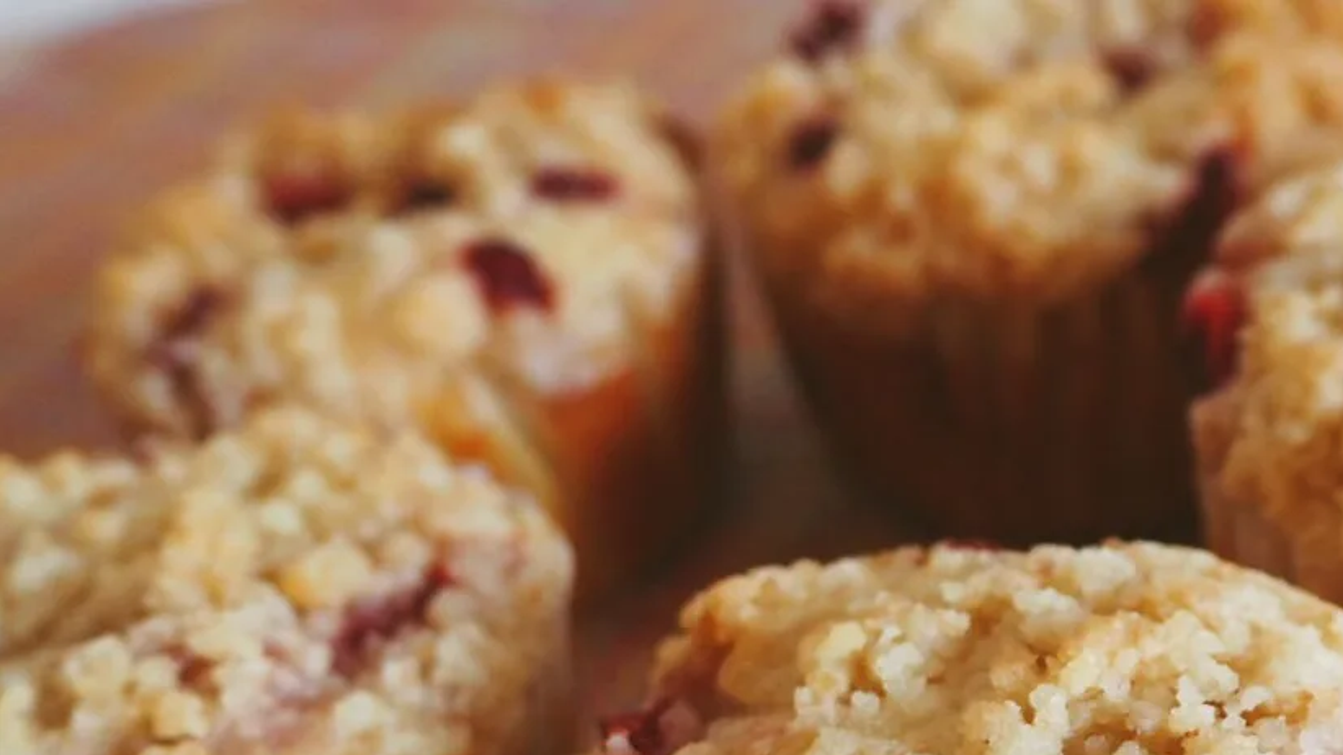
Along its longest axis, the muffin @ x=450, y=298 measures 6.6 centimetres.
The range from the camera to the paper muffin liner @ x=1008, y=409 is 29.8 centimetres.
